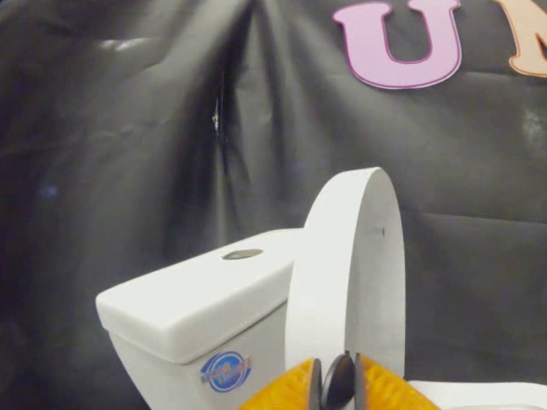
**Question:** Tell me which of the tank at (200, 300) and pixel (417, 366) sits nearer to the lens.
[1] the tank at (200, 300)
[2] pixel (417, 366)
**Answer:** 1

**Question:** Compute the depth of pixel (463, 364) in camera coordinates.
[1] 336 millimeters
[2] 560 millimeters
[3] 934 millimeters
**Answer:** 2

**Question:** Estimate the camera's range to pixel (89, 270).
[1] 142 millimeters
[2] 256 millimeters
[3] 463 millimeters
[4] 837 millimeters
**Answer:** 3

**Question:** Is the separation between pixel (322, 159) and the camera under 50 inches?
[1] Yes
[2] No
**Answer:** 1

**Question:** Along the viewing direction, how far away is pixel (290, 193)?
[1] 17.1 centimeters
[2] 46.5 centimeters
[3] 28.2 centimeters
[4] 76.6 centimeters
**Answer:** 4

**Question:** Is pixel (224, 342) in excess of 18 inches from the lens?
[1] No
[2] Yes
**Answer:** 1

